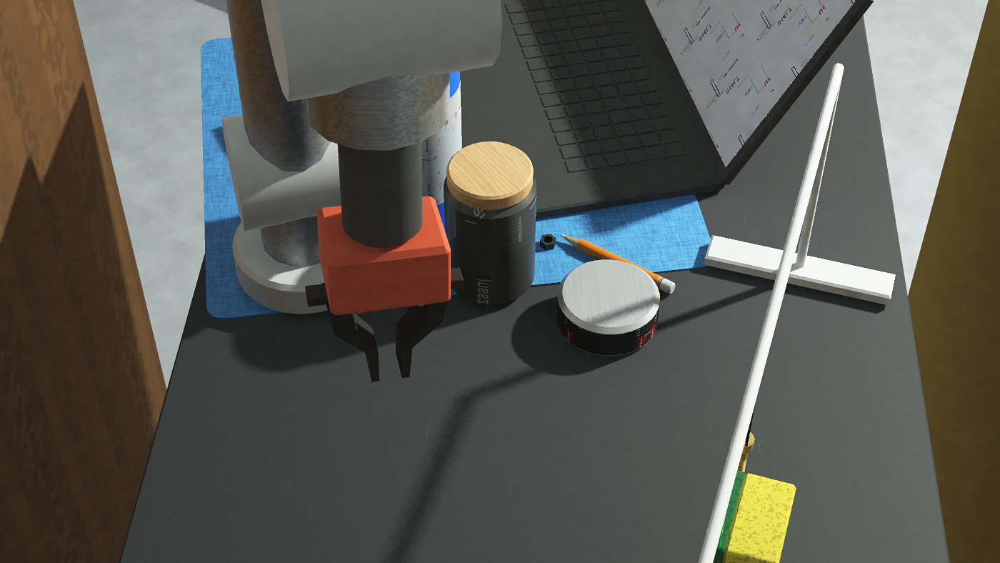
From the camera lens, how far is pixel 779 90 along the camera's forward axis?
1.371 meters

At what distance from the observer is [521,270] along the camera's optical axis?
4.276ft

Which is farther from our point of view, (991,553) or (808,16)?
(991,553)

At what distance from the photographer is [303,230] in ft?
4.197

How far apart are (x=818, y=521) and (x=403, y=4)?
2.068 ft

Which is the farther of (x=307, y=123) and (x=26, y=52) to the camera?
(x=26, y=52)

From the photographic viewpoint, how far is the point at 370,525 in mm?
1172

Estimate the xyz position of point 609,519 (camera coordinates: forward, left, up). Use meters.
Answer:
(1.175, -0.083, -0.179)

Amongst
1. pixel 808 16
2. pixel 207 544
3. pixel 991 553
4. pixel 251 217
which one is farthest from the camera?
pixel 991 553

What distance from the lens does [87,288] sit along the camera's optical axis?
188.1 cm

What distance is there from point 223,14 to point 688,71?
1.760m

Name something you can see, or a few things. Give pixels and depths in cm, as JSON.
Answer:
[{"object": "can", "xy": [608, 307], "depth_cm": 127.8}, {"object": "pen", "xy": [610, 256], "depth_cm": 135.2}]

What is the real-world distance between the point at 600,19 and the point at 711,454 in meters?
0.545

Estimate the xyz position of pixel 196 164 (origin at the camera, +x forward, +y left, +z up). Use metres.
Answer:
(2.764, 0.538, 0.207)

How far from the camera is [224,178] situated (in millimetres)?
1436

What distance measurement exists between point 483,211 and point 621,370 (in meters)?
0.174

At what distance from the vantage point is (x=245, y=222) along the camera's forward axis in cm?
124.4

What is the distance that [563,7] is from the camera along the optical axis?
5.243 ft
